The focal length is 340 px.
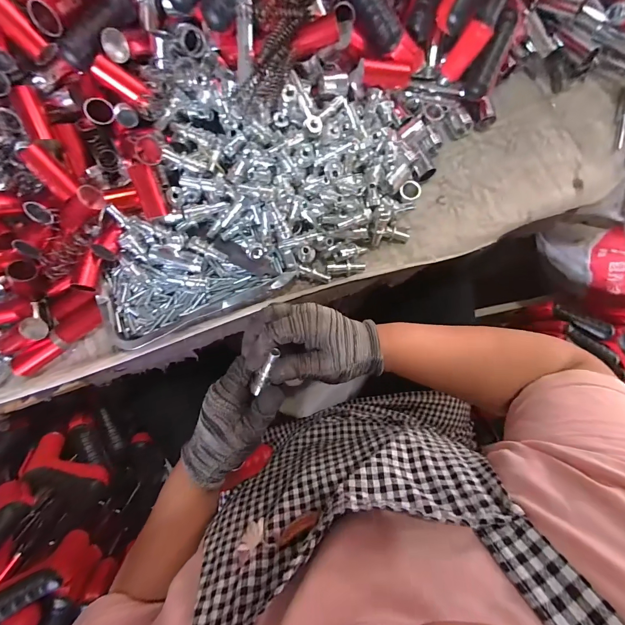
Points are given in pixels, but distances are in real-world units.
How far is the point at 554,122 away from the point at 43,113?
27.17 inches

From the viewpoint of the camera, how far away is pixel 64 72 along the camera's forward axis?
39.7 cm

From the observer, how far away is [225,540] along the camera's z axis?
28.8cm

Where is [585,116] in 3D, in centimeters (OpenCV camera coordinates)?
(41.9, -30.2, 51.6)

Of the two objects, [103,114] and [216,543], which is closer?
[216,543]

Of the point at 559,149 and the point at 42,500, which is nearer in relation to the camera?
the point at 559,149

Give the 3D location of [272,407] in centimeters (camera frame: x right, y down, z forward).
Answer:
(-3.9, 9.1, 32.2)

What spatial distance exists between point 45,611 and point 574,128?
983mm

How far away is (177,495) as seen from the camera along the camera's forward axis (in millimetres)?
334

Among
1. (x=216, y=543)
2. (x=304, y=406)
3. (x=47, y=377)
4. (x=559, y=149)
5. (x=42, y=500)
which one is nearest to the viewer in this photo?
(x=216, y=543)

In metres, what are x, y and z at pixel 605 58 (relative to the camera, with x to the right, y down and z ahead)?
(0.454, -0.393, 0.519)

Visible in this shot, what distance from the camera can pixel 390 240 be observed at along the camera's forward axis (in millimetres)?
468

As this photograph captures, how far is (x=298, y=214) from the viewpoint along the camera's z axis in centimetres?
44.4

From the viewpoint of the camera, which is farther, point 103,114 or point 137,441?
point 137,441

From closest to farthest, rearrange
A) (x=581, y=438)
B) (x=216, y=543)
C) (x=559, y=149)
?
(x=581, y=438) < (x=216, y=543) < (x=559, y=149)

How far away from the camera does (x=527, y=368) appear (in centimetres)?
32.6

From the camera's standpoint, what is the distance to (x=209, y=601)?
0.237 metres

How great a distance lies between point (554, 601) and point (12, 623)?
56.0 centimetres

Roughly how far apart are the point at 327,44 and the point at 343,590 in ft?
1.843

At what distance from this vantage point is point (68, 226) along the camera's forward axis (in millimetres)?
412

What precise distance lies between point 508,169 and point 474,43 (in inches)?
6.73

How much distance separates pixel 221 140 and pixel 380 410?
1.501 ft

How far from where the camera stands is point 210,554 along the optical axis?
0.929 feet
